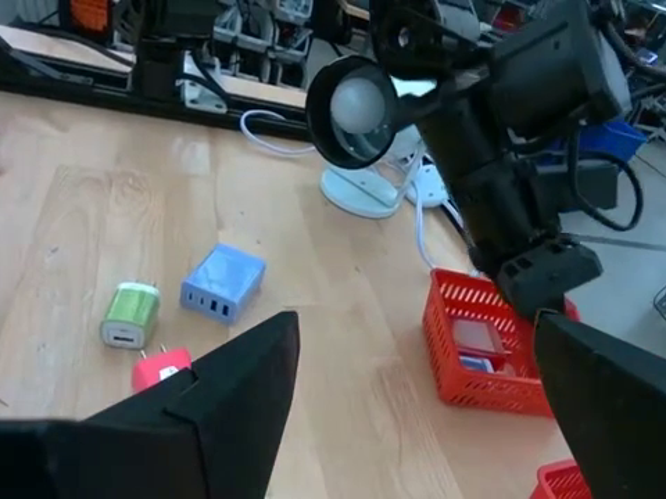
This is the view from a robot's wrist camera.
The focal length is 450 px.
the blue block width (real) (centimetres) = 4.7
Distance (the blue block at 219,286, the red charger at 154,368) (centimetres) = 8.6
